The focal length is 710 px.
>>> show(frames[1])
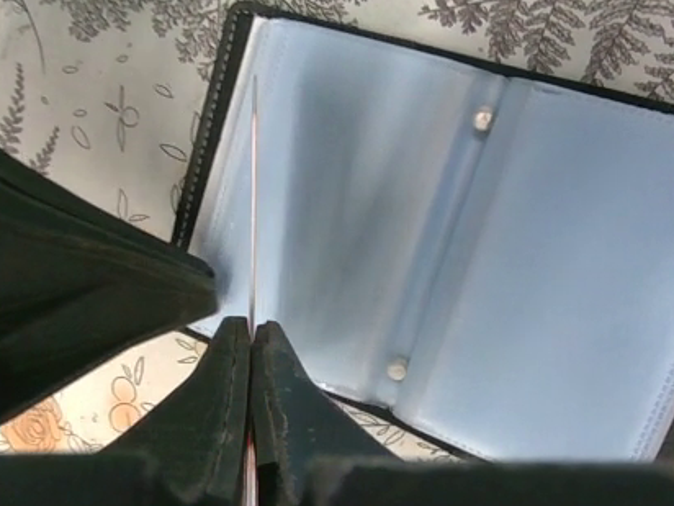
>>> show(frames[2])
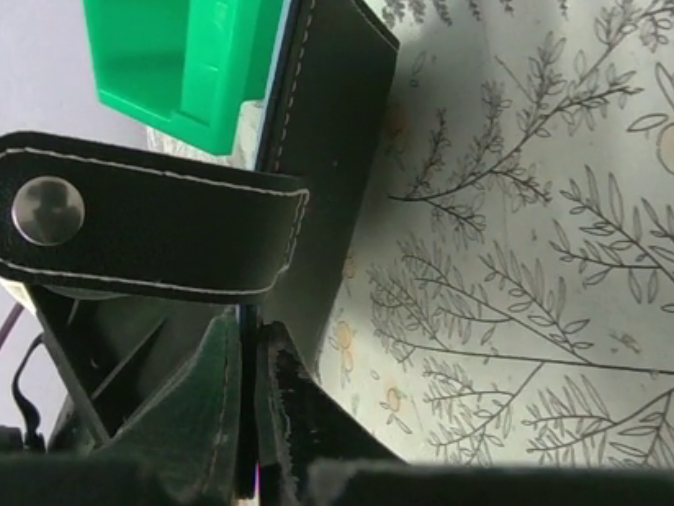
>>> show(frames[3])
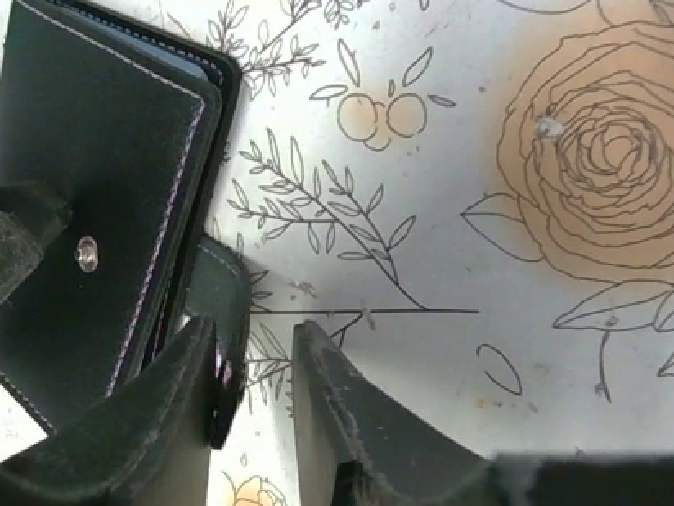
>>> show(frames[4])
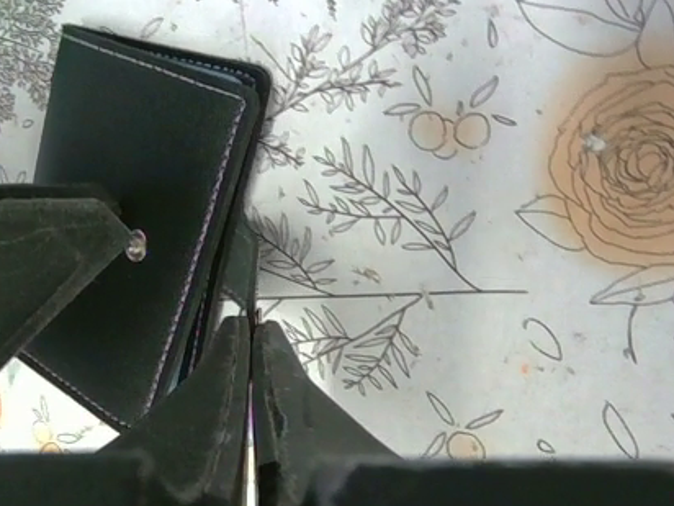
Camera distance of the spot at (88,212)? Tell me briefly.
15.0 cm or so.

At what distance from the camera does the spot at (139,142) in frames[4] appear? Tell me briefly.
It's roughly 19.7 cm from the lens.

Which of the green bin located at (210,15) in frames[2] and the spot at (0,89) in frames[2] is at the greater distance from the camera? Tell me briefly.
The spot at (0,89) in frames[2], by depth.

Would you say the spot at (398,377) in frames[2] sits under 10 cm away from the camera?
nope

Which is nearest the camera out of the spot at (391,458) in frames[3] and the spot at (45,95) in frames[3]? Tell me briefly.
The spot at (391,458) in frames[3] is the nearer one.

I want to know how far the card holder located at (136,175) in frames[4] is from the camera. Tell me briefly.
Looks like 19.7 cm.

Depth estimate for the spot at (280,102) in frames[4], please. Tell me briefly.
The spot at (280,102) in frames[4] sits about 18.8 cm away.

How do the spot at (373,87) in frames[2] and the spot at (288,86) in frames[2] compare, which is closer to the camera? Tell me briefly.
It looks like the spot at (288,86) in frames[2] is nearer.

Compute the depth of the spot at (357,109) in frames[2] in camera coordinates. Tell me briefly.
Maybe 18.3 cm.

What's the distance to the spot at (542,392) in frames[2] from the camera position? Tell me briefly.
It's about 16.9 cm away.

